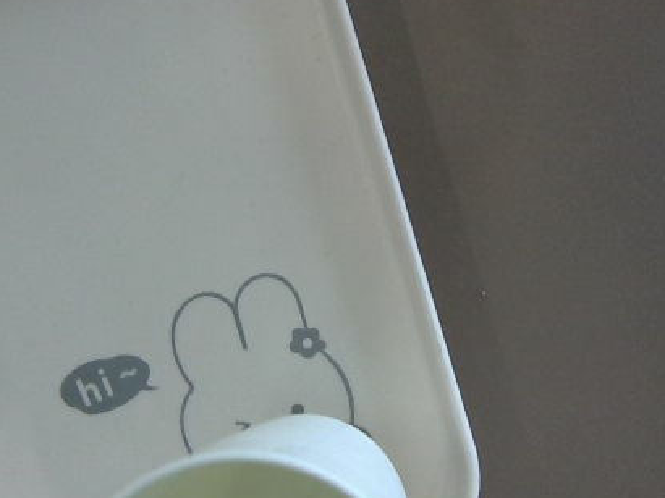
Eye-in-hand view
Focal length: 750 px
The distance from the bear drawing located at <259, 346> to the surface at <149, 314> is 36 mm.
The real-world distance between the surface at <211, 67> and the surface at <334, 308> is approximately 85 mm.
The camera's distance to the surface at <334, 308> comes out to 233 mm.
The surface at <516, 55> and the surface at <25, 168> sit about 159 mm from each other.
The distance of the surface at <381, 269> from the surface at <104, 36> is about 115 mm.
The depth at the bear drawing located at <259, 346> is 235 mm.
